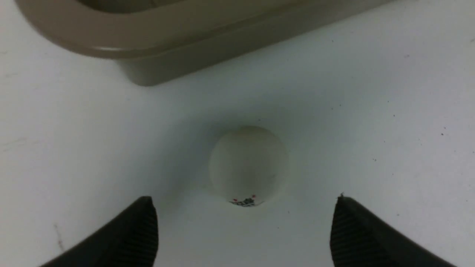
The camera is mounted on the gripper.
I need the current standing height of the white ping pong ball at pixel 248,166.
Approx. 3.2 cm.

